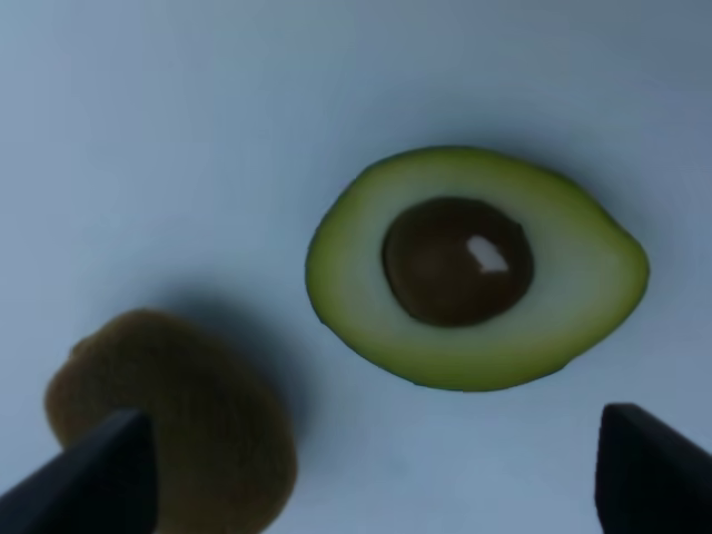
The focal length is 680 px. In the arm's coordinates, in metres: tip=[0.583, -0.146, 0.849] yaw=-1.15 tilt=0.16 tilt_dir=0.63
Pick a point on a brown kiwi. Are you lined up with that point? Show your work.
Brown kiwi: pixel (220, 425)
Where the gripper would land: (366, 302)
Gap right in the picture ≈ -0.044 m
Gap up in the picture ≈ -0.039 m
Picture right, in the arm's axes = (cos(yaw), sin(yaw)) = (cos(-1.15), sin(-1.15)) = (0.408, -0.913)
Picture up, in the arm's axes = (-sin(yaw), cos(yaw)) = (0.913, 0.408)
Move = gap right × picture right + gap up × picture up = -0.044 × (0.408, -0.913) + (-0.039) × (0.913, 0.408) = (-0.054, 0.024) m
Target = tip + move = (0.583, -0.146) + (-0.054, 0.024) = (0.529, -0.122) m
Length of the move = √((-0.054)² + 0.024²) = 0.059 m
Lined up (within 0.02 m)? 0.059 ≥ 0.02, so no
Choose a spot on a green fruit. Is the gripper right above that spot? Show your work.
Green fruit: pixel (465, 267)
Where the gripper would land: (366, 302)
Gap right in the picture ≈ 0.027 m
Gap up in the picture ≈ 0.012 m
Picture right, in the arm's axes = (cos(yaw), sin(yaw)) = (cos(-1.15), sin(-1.15)) = (0.408, -0.913)
Picture up, in the arm's axes = (-sin(yaw), cos(yaw)) = (0.913, 0.408)
Move = gap right × picture right + gap up × picture up = 0.027 × (0.408, -0.913) + 0.012 × (0.913, 0.408) = (0.022, -0.020) m
Target = tip + move = (0.583, -0.146) + (0.022, -0.020) = (0.605, -0.166) m
Length of the move = √(0.022² + (-0.020)²) = 0.030 m
Lined up (within 0.02 m)? 0.030 ≥ 0.02, so no
